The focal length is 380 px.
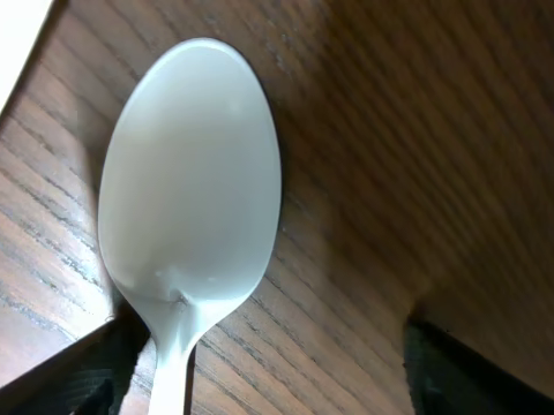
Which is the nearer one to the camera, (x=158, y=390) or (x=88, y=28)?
(x=88, y=28)

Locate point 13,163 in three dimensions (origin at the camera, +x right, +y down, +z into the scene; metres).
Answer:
(-0.055, -0.009, 0.076)

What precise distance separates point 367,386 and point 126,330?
67 mm

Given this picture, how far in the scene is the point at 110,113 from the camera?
7.3cm

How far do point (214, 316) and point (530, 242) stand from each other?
76 millimetres

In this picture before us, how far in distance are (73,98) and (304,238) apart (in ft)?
0.183

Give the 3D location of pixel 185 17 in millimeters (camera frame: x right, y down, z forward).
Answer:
(-17, -35, 67)

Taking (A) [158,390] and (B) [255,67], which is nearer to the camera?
(B) [255,67]

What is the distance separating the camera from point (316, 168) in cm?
7.9

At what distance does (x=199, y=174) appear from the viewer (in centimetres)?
7.8

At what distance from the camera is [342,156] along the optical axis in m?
0.079

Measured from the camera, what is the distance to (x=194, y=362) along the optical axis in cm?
9.9

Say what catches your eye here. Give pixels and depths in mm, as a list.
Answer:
- white plastic spoon (191, 173): 78 mm

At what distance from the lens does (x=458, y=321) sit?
97 mm

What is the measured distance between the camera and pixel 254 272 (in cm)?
8.8

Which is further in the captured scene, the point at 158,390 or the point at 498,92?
the point at 158,390

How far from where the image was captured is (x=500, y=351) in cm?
10.1

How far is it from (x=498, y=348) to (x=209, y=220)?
8.4 cm
